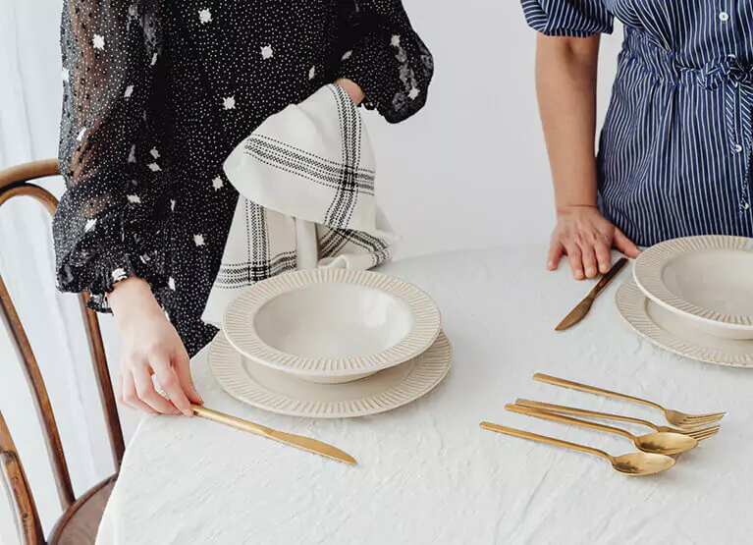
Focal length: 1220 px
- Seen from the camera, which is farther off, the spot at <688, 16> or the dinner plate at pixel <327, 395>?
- the spot at <688, 16>
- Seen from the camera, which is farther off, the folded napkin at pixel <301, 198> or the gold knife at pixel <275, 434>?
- the folded napkin
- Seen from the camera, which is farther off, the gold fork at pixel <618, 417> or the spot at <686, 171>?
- the spot at <686, 171>
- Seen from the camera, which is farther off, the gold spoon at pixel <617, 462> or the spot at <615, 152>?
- the spot at <615, 152>
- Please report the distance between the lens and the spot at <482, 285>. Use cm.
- 159.7 cm
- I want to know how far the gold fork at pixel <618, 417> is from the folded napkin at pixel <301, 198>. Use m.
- 0.522 m
